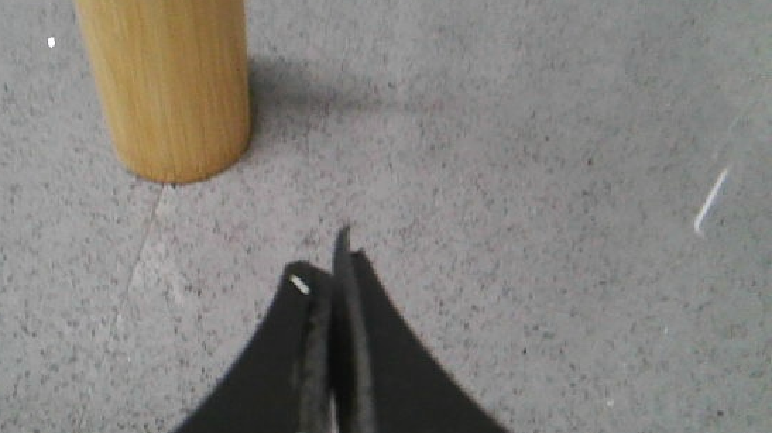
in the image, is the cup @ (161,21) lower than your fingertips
no
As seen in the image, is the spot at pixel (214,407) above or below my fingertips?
below
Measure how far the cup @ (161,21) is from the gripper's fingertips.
0.221 m
